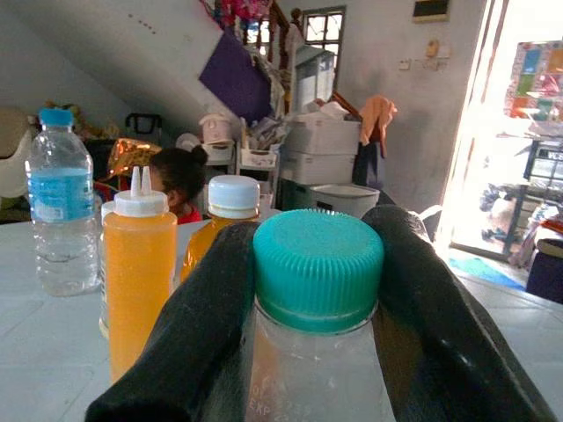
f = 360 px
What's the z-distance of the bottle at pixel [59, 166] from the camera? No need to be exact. 39 centimeters
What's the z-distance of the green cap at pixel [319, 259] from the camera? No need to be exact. 7 centimeters
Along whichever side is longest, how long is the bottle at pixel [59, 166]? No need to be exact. 21 centimeters
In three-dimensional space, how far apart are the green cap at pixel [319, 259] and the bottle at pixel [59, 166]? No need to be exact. 40 centimeters
